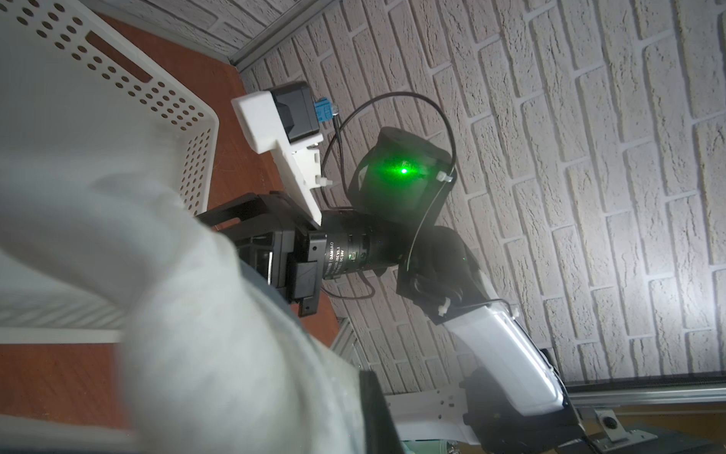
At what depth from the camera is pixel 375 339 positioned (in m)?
0.763

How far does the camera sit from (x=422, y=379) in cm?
74.7

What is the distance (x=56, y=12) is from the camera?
0.990 ft

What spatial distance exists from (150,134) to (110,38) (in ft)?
0.388

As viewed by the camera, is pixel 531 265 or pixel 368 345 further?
pixel 368 345

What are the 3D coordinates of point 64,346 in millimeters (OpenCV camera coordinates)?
(-316, 119, 264)

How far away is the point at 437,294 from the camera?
259 millimetres

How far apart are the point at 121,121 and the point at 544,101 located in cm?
71.6

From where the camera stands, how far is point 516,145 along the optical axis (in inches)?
21.26

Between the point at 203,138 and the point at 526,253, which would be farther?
the point at 526,253

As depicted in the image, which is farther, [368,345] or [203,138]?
[368,345]

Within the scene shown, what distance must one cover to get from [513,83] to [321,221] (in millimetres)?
521

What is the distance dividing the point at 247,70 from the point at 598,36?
2.464 ft

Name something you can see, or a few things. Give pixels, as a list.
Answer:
- bag (156, 315)

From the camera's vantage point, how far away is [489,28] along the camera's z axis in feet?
1.679

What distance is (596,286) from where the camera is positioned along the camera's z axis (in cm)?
55.8

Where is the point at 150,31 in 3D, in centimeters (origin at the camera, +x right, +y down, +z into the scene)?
(-39.2, -33.7, 47.8)

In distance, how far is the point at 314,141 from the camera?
0.639 feet
